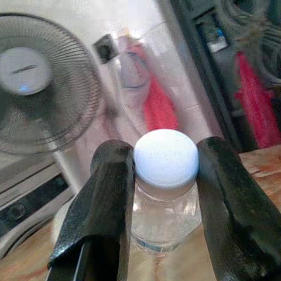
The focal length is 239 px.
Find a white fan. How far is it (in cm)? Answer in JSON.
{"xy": [24, 88], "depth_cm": 56.5}
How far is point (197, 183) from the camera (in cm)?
9.5
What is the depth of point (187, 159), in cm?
9.3
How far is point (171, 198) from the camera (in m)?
0.10
